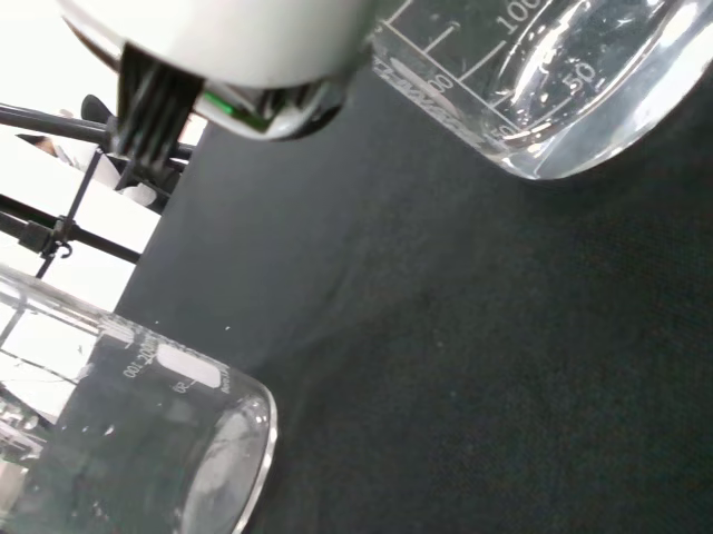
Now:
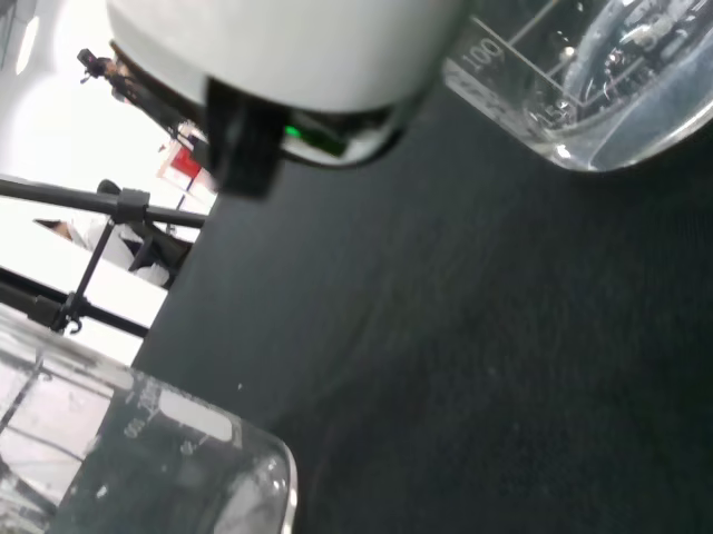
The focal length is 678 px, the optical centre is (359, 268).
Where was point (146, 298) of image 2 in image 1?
[134, 222]
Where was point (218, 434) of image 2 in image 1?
[208, 381]
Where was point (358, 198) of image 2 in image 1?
[340, 159]
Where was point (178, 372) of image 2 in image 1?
[169, 307]
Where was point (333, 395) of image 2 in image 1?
[309, 348]
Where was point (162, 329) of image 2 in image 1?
[152, 261]
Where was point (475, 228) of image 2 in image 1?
[438, 210]
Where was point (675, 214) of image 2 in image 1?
[591, 228]
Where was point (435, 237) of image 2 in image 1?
[404, 213]
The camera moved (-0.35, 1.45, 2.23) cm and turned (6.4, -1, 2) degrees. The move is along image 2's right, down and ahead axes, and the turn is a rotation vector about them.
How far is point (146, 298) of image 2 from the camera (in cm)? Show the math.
In image 1: (134, 222)
Lens distortion: small
With the camera's turn undone = (134, 222) rotated by (-6.4, 1, -2) degrees = (147, 305)
Shift in y = 305 - 298 = 7 px, too small to triangulate
Depth ≈ 225.6 cm
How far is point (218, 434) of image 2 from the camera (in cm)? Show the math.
In image 1: (208, 381)
Lens distortion: small
With the camera's turn undone = (208, 381) rotated by (-6.4, 1, -2) degrees = (222, 465)
Shift in y = 465 - 434 = 31 px
Pixels from centre = 465 - 268 = 197 px
Depth = (focal length × move down - pixels from centre × move ahead) / shift = (678 × 1.45 - 197 × 2.23) / 31 = (983.1 - 439.31) / 31 = 543.79 / 31 = 17.5 cm
